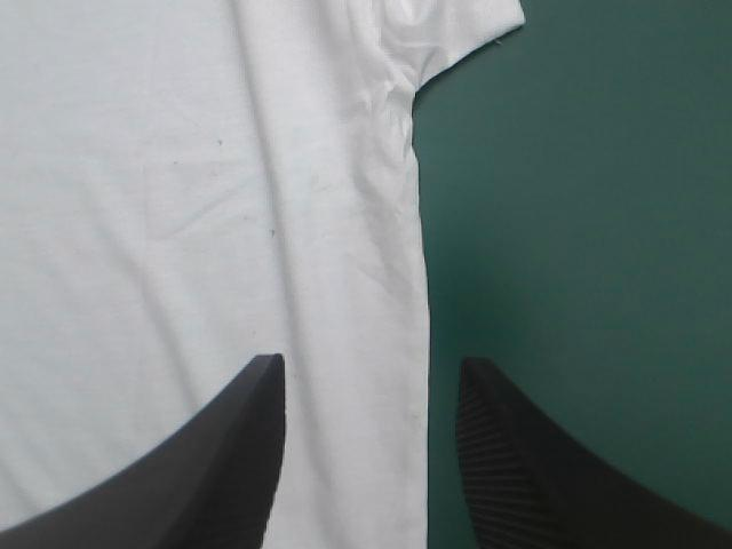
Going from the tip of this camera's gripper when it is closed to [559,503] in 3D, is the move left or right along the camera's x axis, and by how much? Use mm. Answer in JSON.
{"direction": "right", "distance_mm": 22}

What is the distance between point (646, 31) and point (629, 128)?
1.76 inches

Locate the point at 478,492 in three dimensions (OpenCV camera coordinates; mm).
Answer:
(21, 44, 103)

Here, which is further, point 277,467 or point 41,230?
point 41,230

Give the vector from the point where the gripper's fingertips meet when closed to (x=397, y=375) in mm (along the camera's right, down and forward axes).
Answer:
(15, 30, 152)

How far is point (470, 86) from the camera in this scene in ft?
0.894

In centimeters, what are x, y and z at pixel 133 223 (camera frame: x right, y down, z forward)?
(-12.2, -1.3, 29.9)

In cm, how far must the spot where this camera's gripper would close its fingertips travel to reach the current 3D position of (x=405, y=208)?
16.2

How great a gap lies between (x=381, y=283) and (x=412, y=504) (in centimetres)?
10.6

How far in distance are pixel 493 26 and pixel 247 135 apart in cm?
13.1

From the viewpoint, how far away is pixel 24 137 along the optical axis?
31.0cm

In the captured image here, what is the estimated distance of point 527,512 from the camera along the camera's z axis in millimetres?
76

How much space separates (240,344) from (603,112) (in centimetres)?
20.8

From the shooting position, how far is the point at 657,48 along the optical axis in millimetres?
259

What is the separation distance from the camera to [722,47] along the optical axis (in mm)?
254

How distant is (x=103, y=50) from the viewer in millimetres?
302

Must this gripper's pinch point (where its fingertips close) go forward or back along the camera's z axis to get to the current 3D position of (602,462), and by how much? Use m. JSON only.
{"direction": "back", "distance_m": 0.041}

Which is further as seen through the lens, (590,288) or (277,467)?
(590,288)

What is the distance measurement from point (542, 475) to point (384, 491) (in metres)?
0.215

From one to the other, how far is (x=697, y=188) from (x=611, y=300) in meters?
0.062

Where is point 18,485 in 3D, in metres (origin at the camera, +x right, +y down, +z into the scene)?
(-0.186, 0.128, 0.307)

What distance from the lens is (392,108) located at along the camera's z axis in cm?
27.4

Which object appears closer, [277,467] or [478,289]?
[277,467]

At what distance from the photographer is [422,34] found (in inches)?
10.78

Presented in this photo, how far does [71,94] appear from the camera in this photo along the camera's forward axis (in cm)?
30.5
